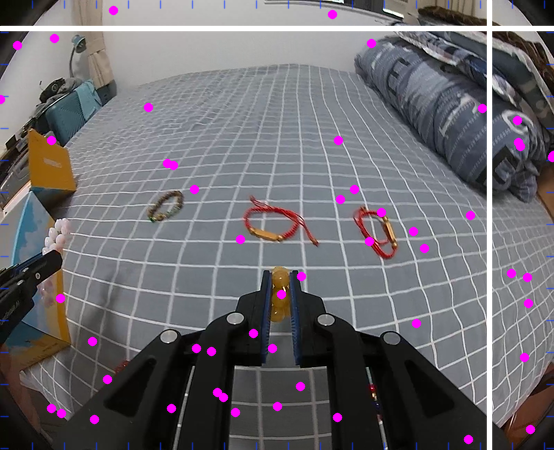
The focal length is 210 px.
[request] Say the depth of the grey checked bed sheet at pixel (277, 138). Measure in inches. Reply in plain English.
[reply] Maybe 18.1 in.
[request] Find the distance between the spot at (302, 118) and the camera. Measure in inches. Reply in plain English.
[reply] I'd estimate 21.6 in.
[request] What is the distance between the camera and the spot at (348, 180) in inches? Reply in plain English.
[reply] It's about 13.8 in away.
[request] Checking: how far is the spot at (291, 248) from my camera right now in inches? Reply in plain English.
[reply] It's about 10.0 in away.
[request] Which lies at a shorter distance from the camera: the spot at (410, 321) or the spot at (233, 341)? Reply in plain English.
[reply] The spot at (233, 341) is closer to the camera.
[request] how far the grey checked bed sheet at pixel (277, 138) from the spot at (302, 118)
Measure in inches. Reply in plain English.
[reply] About 5.9 in apart.
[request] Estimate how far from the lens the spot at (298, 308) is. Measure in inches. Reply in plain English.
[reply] That's 3.5 in.
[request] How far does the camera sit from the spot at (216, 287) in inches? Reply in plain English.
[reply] About 8.6 in.
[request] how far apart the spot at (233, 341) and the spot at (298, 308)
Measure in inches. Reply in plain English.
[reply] That's roughly 1.3 in.
